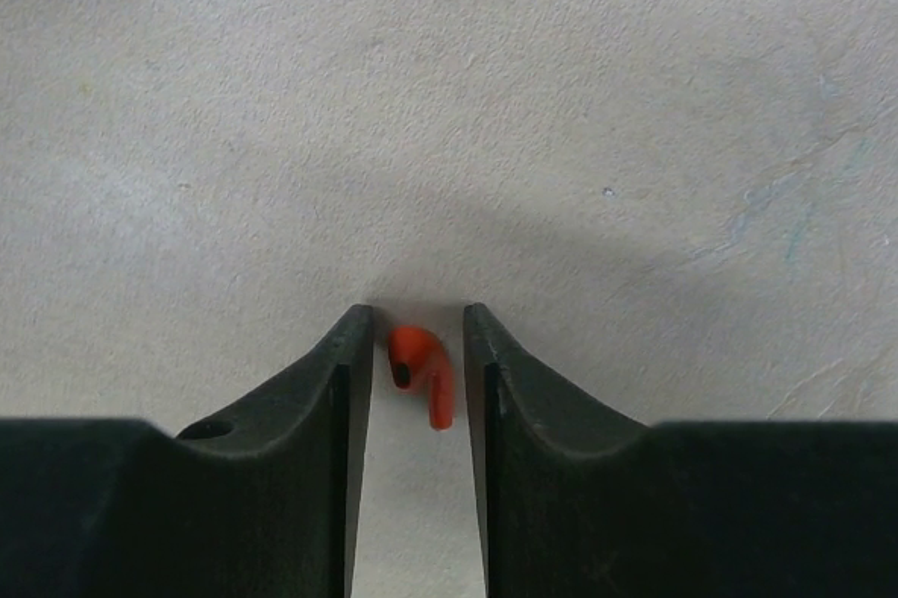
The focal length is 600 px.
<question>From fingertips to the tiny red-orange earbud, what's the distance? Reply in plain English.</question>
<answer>Close to 1.0cm.</answer>
